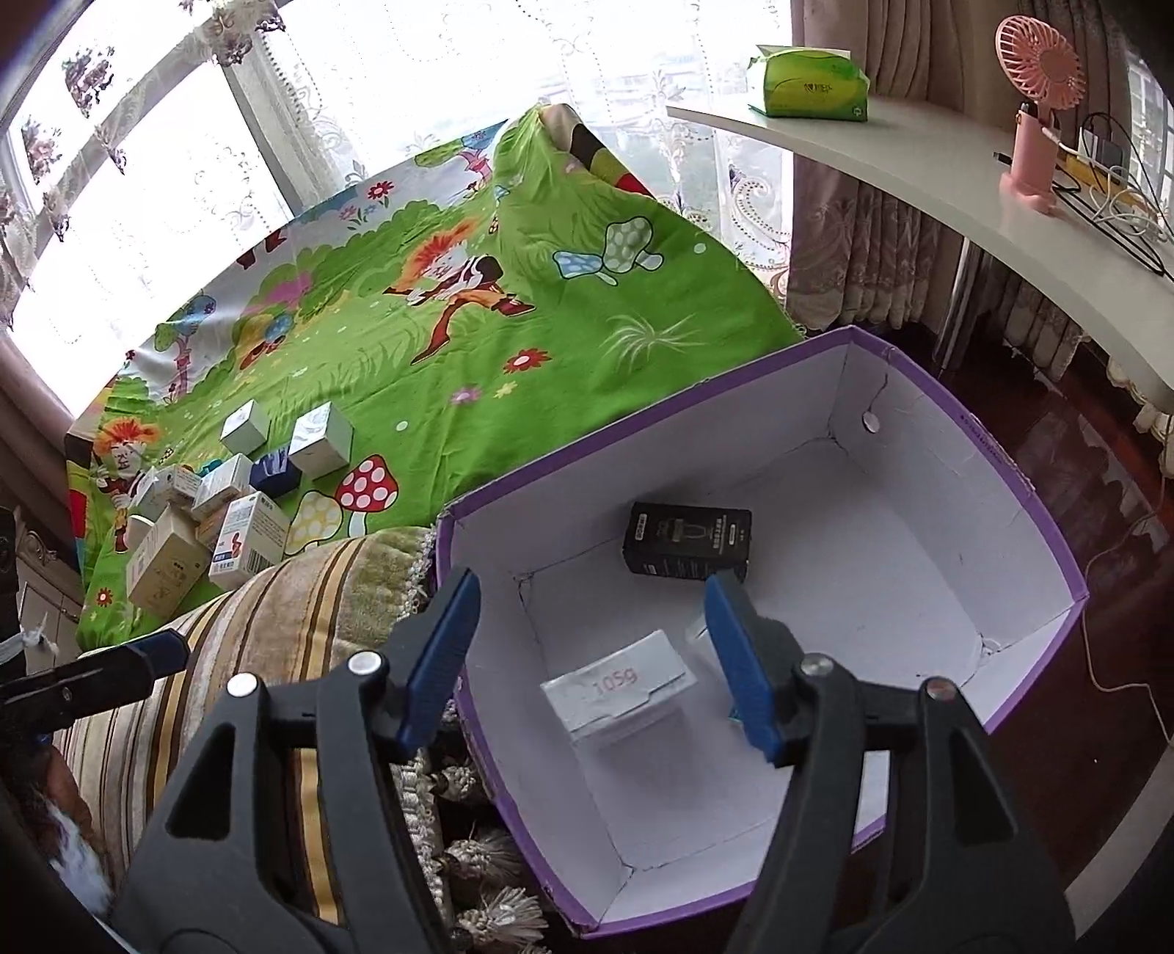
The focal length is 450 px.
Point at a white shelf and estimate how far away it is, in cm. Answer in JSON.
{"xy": [916, 169], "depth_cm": 24.3}
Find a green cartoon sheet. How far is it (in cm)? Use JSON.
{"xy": [513, 309], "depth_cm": 38.1}
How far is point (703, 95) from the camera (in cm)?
53.3
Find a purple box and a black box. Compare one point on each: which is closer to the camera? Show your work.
Purple box: pixel (954, 434), depth ≈ 21.5 cm
Black box: pixel (686, 539), depth ≈ 28.5 cm
Comparison: 21.5 < 28.5
Closer to the camera: purple box
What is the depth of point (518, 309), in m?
0.38
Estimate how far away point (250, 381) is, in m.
0.48
